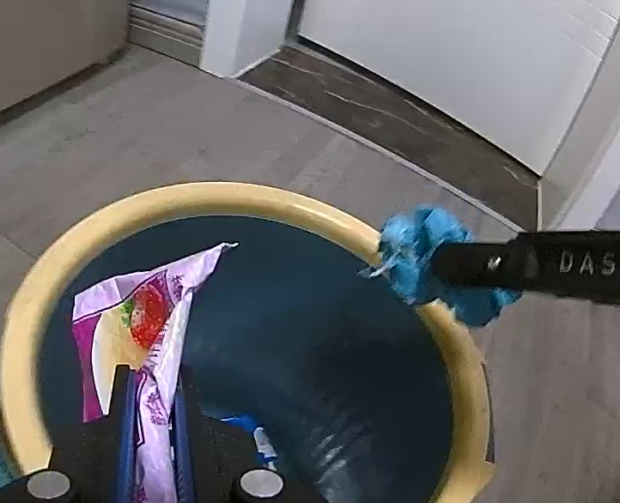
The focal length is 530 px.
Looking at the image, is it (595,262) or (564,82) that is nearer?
(595,262)

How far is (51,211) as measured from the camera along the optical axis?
630 millimetres

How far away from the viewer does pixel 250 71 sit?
1066 millimetres

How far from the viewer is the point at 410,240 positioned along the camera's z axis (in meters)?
0.25

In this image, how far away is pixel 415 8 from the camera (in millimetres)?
1098

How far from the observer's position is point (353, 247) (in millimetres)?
349

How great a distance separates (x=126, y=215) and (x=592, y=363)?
75.9 cm

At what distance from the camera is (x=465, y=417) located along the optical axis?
271mm

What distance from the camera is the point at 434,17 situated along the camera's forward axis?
3.569 ft

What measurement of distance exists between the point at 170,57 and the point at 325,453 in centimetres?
88.2

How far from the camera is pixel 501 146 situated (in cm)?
115.9

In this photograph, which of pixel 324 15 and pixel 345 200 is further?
pixel 324 15

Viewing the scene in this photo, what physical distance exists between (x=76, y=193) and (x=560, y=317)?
77.3cm

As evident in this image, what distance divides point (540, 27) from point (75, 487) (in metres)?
1.17

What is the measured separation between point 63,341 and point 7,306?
12.69 inches

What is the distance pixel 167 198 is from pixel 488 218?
74.8 centimetres

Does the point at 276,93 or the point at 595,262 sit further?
the point at 276,93

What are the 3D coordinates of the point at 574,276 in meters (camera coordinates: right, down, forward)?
(0.079, 0.007, 0.142)

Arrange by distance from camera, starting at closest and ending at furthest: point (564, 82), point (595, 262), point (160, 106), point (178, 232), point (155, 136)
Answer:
point (595, 262) < point (178, 232) < point (155, 136) < point (160, 106) < point (564, 82)

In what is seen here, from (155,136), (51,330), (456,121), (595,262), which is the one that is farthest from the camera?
(456,121)

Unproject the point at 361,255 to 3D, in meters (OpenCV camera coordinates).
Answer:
(0.035, 0.002, 0.349)

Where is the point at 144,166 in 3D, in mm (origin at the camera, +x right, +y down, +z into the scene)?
(-242, -128, 749)

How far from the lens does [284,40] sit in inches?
48.26
